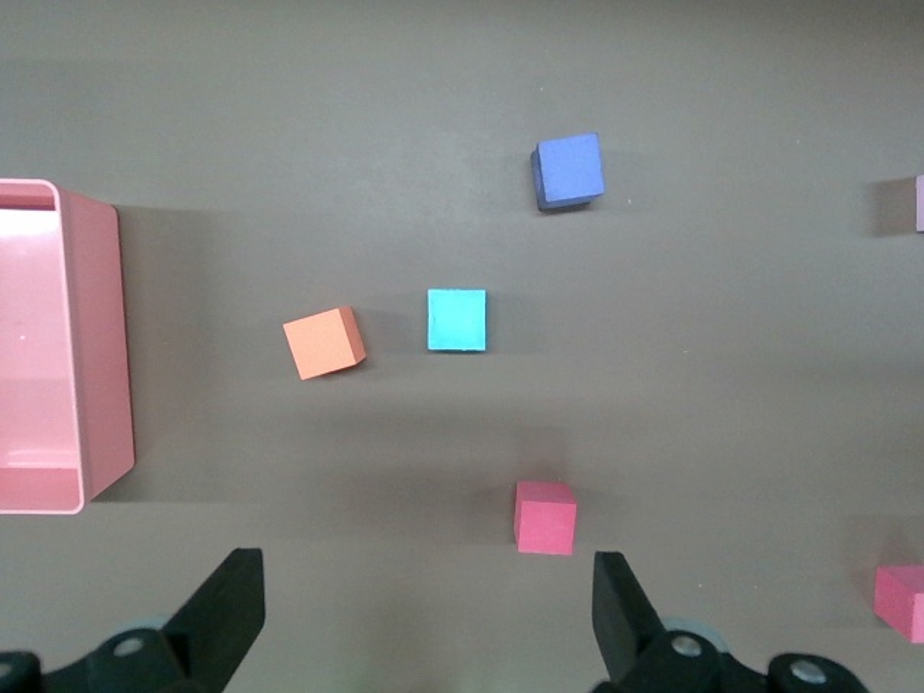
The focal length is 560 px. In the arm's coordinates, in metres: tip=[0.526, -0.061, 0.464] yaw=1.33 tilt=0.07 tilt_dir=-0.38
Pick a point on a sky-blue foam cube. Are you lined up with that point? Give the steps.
Sky-blue foam cube: at (456, 311)
Where the gripper would land: (460, 349)
Offset right in the picture ≈ -0.003 m
Offset up in the picture ≈ 0.038 m
Picture right, in the arm's axes = (cos(yaw), sin(yaw)) = (cos(1.33), sin(1.33)) = (0.238, 0.971)
Picture up, in the arm's axes = (-sin(yaw), cos(yaw)) = (-0.971, 0.238)
Move = offset right × picture right + offset up × picture up = -0.003 × (0.238, 0.971) + 0.038 × (-0.971, 0.238) = (-0.038, 0.006) m
Goal = tip + move = (0.526, -0.061) + (-0.038, 0.006) = (0.488, -0.055) m
Length of the move = √((-0.038)² + 0.006²) = 0.038 m
Lined up (within 0.02 m)? 0.038 ≥ 0.02, so no
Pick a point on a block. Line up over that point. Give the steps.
Block: at (325, 342)
Where the gripper would land: (460, 349)
Offset right in the picture ≈ -0.137 m
Offset up in the picture ≈ 0.009 m
Picture right, in the arm's axes = (cos(yaw), sin(yaw)) = (cos(1.33), sin(1.33)) = (0.238, 0.971)
Picture up, in the arm's axes = (-sin(yaw), cos(yaw)) = (-0.971, 0.238)
Move = offset right × picture right + offset up × picture up = -0.137 × (0.238, 0.971) + 0.009 × (-0.971, 0.238) = (-0.041, -0.131) m
Goal = tip + move = (0.526, -0.061) + (-0.041, -0.131) = (0.485, -0.192) m
Length of the move = √((-0.041)² + (-0.131)²) = 0.137 m
Lined up before the move (within 0.02 m)? 0.137 ≥ 0.02, so no
